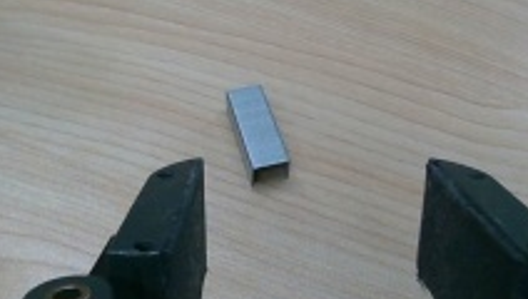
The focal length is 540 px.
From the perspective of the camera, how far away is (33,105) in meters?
0.19

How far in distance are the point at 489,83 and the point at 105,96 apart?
14.5 centimetres

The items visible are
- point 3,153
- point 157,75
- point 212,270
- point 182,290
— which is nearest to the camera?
point 182,290

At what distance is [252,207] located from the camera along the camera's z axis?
17.1 centimetres

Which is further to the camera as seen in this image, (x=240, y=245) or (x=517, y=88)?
(x=517, y=88)

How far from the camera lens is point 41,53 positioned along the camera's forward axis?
8.28 inches

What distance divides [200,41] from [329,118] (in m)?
0.06

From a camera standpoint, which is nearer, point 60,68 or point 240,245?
point 240,245

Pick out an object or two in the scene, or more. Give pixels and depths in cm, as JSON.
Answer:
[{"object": "staple strip", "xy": [257, 133], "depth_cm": 17.6}]

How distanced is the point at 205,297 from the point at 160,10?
128mm

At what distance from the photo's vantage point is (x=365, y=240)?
165mm

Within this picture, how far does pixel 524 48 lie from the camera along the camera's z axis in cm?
22.2

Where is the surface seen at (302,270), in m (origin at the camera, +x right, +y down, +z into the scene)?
(0.011, 0.036, 0.159)

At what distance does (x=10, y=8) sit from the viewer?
0.23m

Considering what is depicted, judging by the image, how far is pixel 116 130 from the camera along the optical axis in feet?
0.62

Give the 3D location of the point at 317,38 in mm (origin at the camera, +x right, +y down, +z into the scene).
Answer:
(22, -45, 221)

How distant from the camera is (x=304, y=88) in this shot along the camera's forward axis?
8.00 inches

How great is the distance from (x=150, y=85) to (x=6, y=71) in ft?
0.18
